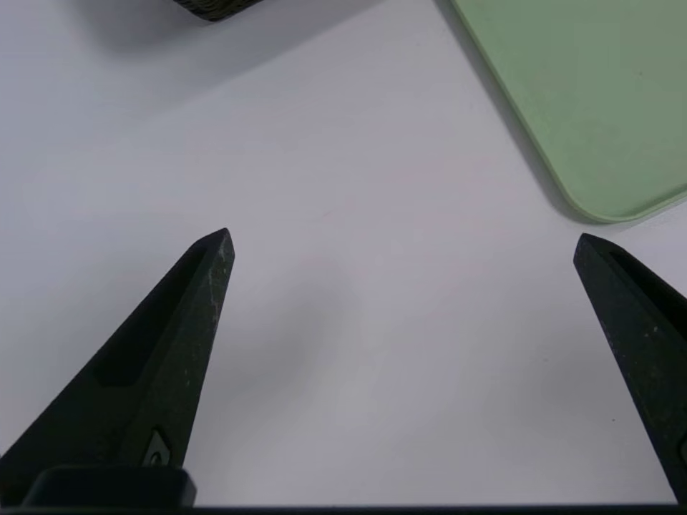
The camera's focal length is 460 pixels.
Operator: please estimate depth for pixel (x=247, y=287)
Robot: 320 mm.
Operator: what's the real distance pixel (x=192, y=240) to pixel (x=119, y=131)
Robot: 107 mm.
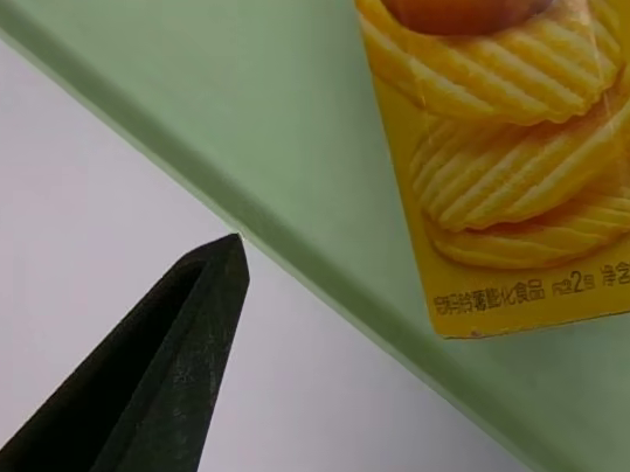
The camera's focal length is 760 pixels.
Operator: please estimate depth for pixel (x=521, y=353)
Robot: 219 mm.
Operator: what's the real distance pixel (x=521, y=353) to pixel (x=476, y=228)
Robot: 73 mm.
